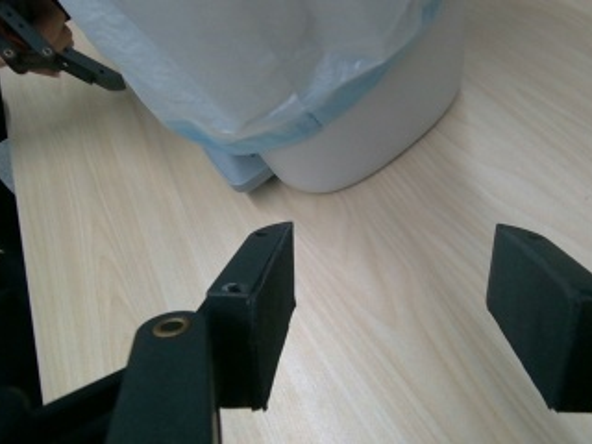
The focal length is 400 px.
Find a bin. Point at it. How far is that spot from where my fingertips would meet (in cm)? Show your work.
Where the fingertips would meet: pixel (384, 245), depth ~ 11.2 cm
Bin: pixel (369, 121), depth ~ 25.8 cm
Ahead = object depth - fingertip depth = 25.8 - 11.2 = 14.6 cm
Right of the fingertips ~ 0.2 cm
Down from the fingertips ~ -7.1 cm
Distance = sqrt(ahead**2 + right**2 + down**2) = sqrt(14.6**2 + 0.2**2 + (-7.1)**2) = 16.2 cm
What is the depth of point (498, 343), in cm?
23.3
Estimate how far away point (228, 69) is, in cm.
17.6
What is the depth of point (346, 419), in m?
0.233
